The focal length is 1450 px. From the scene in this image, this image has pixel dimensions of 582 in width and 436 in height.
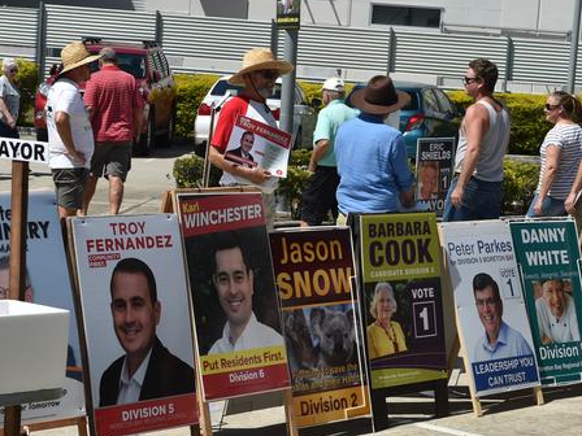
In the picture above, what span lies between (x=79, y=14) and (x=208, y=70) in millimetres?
3109

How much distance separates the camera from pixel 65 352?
18.0 feet

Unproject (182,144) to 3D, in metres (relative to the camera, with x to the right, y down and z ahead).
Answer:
(-2.05, -1.39, 27.44)

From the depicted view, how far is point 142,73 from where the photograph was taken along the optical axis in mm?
24639

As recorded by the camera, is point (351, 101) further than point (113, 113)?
No

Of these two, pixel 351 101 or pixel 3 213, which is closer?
pixel 3 213

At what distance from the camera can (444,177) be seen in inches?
640

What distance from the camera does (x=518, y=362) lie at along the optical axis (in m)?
9.09

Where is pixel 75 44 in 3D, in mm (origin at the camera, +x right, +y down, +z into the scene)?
(-1571, -1268, 10622)

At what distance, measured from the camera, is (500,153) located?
1024 centimetres

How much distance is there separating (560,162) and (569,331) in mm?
1849

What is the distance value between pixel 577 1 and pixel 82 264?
21.5 m

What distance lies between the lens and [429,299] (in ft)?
28.9

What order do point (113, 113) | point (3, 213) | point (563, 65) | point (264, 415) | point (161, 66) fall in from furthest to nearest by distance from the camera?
point (563, 65), point (161, 66), point (113, 113), point (264, 415), point (3, 213)

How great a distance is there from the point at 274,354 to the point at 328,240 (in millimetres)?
782

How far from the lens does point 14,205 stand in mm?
6044

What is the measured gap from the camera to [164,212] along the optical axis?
7722mm

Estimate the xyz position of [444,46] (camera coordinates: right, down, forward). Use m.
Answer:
(3.56, -3.98, 33.45)

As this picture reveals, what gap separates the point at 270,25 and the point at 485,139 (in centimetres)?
2262

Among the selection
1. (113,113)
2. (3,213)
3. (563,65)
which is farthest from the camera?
(563,65)

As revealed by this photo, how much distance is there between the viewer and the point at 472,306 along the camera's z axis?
8.90 meters

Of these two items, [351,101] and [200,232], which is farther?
[351,101]

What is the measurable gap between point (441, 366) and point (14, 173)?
11.9 ft
